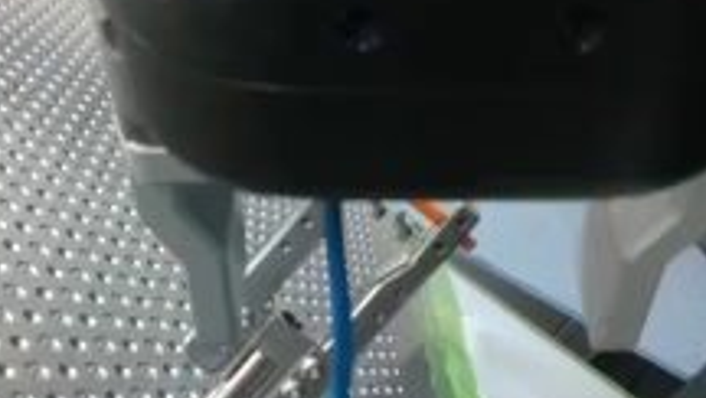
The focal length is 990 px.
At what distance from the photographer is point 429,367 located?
24.63 inches

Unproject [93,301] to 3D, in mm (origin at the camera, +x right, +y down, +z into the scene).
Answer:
(-109, 43, 413)

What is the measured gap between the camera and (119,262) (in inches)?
18.09

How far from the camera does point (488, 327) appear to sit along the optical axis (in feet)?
2.634

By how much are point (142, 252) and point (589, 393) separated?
51.0cm

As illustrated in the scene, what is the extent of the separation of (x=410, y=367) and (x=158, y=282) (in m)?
0.195

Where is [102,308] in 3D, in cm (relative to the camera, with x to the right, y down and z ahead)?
(-10.5, 4.6, 41.5)

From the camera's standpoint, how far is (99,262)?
446mm

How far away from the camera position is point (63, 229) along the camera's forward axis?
45.0cm

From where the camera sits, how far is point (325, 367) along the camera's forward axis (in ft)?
0.708

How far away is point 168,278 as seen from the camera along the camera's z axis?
0.480 metres

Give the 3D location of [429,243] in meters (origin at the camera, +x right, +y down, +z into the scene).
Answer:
(0.016, 0.009, 0.206)

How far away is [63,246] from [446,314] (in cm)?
36.9

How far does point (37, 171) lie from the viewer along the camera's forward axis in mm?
478

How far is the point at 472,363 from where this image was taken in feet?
2.297

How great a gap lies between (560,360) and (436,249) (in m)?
0.703
